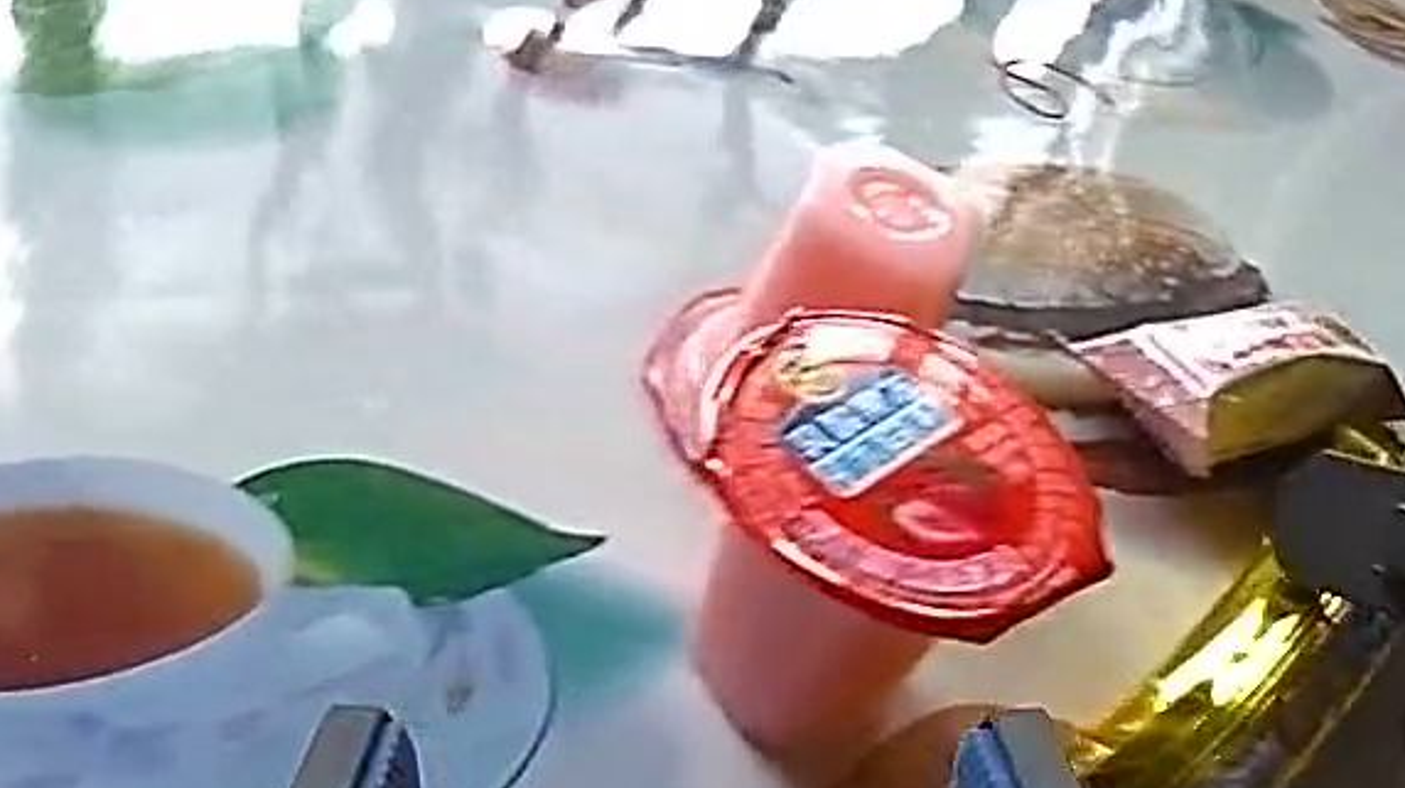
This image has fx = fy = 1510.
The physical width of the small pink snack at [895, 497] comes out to 4 cm.
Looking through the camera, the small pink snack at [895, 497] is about 16 cm away.
